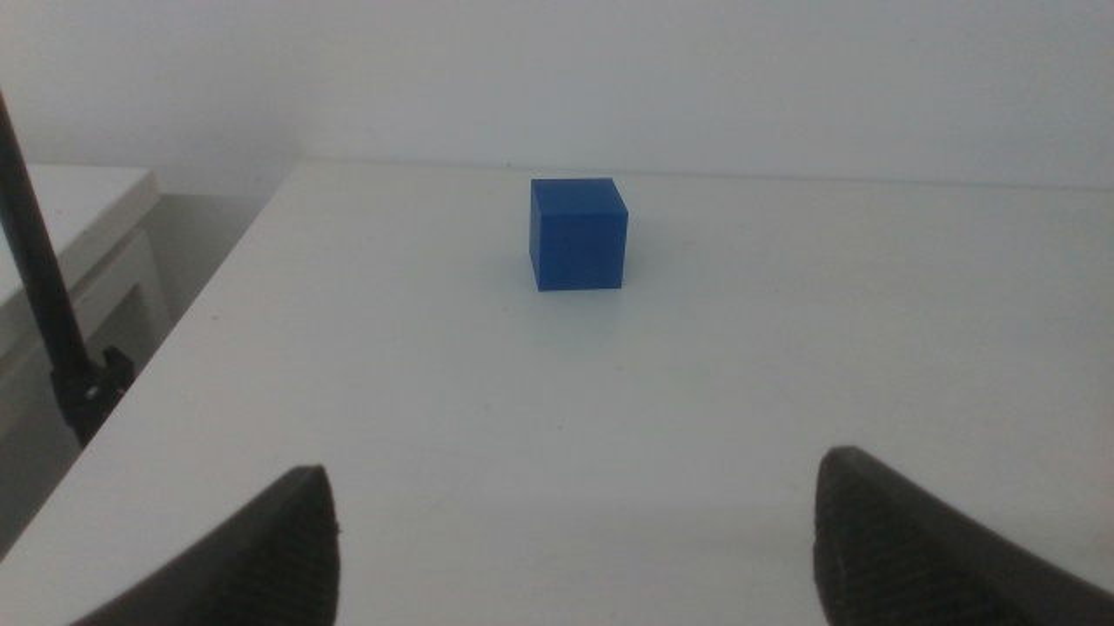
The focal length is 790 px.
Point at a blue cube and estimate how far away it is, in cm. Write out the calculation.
Location: (578, 209)
Opposite edges: (578, 179), (578, 289)
Size in pixels = 289 - 179 = 110 px
True size ≈ 6.7 cm
Distance = focal length * true size / size in pixels = 790 * 6.7 / 110 = 48.1 cm
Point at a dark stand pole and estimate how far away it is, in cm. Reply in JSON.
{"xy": [91, 385], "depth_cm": 46.9}
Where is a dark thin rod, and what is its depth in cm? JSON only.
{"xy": [25, 228], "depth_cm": 41.8}
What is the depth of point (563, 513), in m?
0.33
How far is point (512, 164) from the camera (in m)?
0.63
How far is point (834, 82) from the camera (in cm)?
58.9
